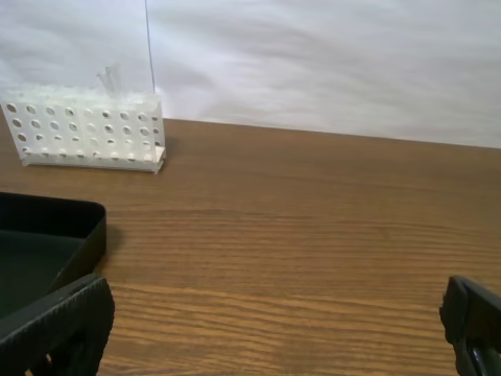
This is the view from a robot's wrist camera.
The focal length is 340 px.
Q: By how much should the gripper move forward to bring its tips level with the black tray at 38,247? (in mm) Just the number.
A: 188
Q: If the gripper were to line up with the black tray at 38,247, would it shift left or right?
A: left
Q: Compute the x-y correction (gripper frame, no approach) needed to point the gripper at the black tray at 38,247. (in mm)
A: 236 left, then 131 down
